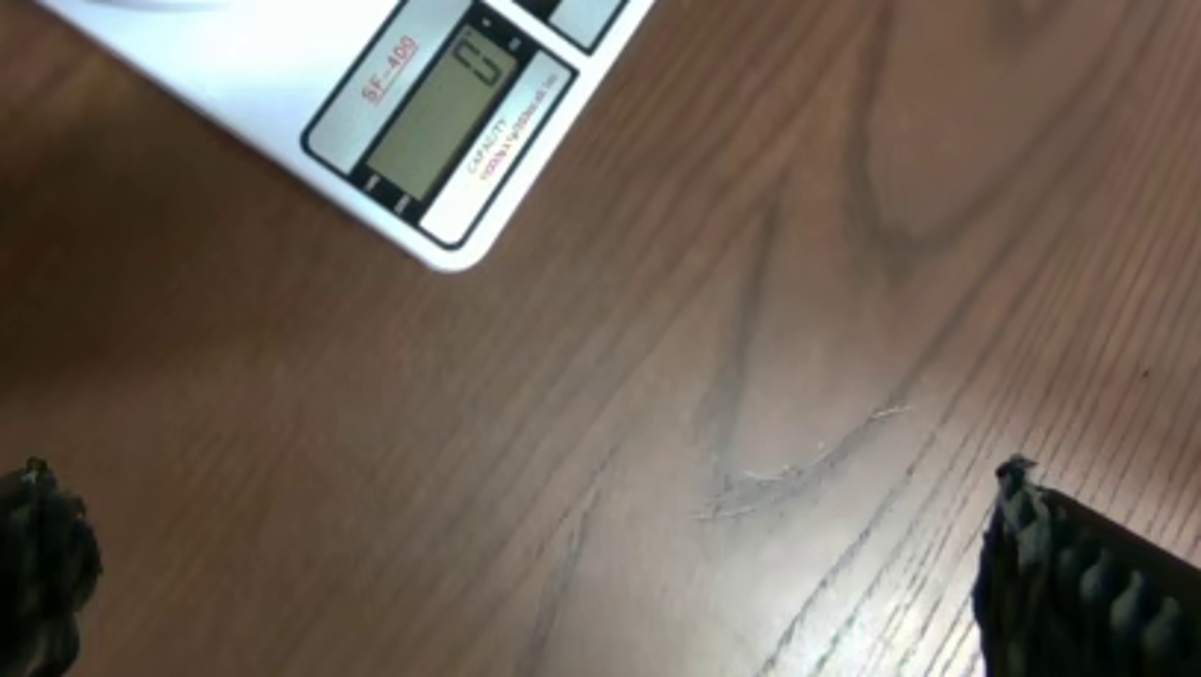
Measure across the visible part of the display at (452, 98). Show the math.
Real span ≈ 5.1 cm
Endpoints: (394, 181), (493, 42)
Apparent span = √((493 − 394)² + (181 − 42)²) = 171 px
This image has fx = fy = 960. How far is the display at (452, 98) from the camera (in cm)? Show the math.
Depth = focal length × real span ÷ apparent span = 960 × 5.1 ÷ 171 = 28.6 cm
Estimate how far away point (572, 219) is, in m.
0.299
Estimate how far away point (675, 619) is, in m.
0.282
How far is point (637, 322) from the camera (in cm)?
29.6
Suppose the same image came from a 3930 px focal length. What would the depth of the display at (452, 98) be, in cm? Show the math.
Depth = focal length × real span ÷ apparent span = 3930 × 5.1 ÷ 171 = 117.2 cm
